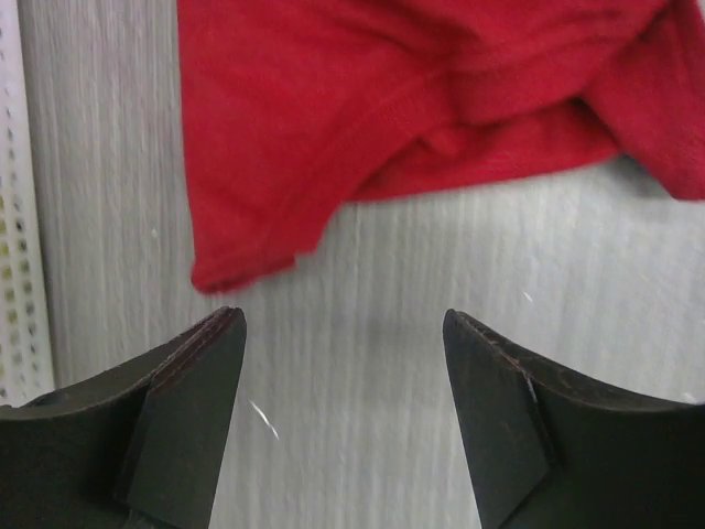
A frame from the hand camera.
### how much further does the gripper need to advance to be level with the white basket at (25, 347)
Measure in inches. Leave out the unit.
1.0

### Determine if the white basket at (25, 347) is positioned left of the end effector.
Yes.

